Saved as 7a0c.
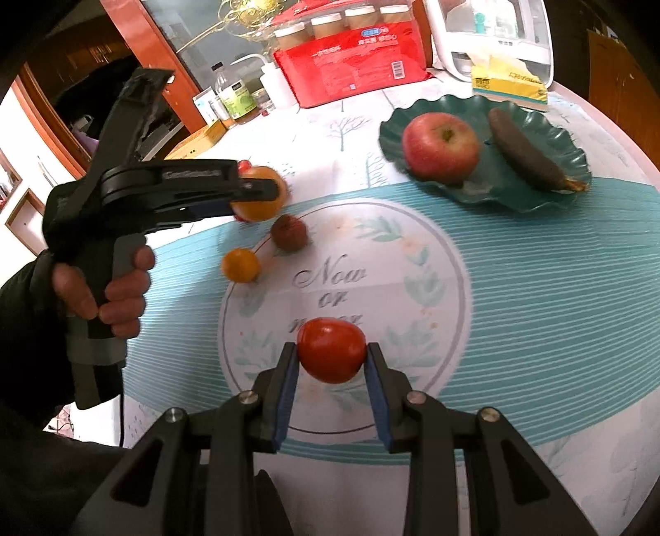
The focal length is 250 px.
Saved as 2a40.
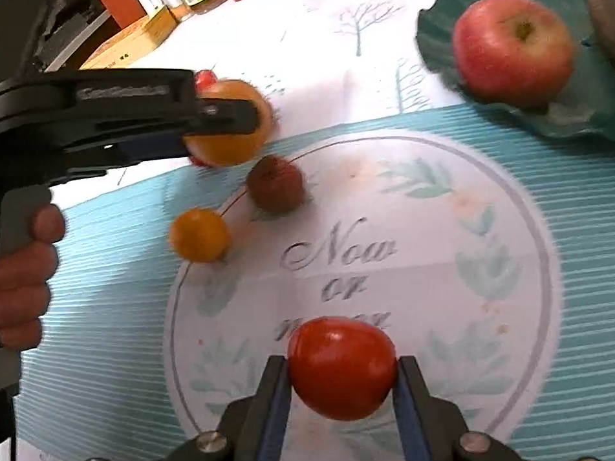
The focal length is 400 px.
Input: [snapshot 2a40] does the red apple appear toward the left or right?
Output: right
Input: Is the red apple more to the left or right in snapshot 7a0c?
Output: right
